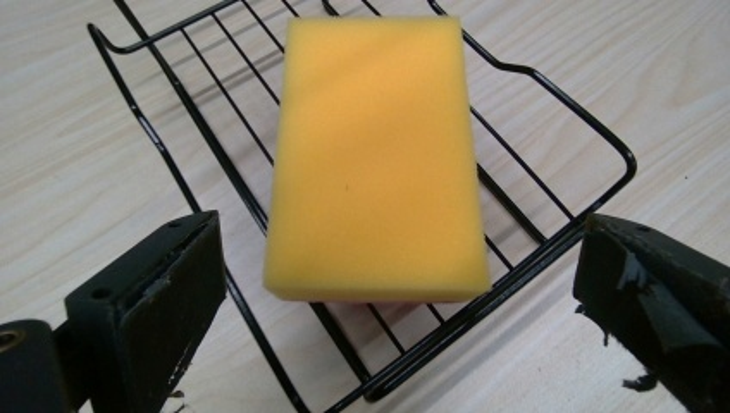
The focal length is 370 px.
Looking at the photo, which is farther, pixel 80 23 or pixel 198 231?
pixel 80 23

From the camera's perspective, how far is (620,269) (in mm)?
76

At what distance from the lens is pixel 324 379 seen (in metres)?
0.160

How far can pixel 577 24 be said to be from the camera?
229 millimetres

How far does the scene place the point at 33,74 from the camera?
0.709 feet

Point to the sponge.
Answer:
(374,155)

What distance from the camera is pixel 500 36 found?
22.6 cm

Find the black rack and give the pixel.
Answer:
[551, 233]

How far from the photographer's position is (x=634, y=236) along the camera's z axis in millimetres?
75

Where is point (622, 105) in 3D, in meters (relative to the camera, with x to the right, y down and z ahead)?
(0.146, -0.056, 0.208)

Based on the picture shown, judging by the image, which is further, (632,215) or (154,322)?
(632,215)

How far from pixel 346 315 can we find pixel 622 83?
20.3 cm

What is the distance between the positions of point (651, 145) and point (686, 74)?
2.24 inches

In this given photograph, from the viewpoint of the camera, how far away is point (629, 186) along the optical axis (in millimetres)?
191

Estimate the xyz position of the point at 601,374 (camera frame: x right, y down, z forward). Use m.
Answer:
(0.103, 0.073, 0.160)

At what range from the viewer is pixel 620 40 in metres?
0.225

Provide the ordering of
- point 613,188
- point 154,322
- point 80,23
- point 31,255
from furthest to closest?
point 80,23, point 31,255, point 613,188, point 154,322

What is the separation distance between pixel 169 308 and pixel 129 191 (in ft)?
0.497

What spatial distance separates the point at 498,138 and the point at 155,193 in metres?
0.182
